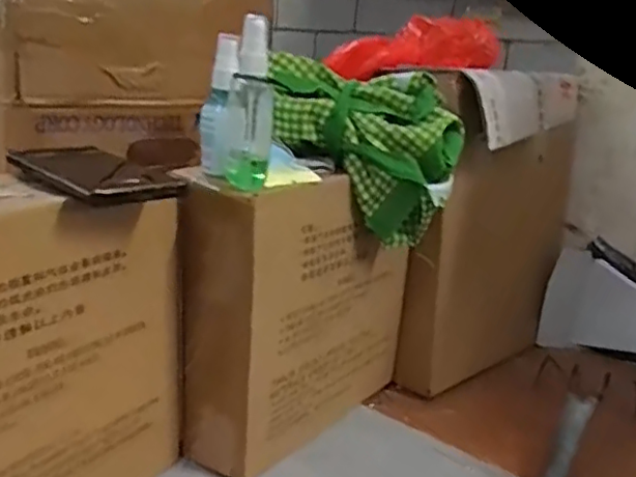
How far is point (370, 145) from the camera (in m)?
0.62
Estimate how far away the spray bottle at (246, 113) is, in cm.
54.8
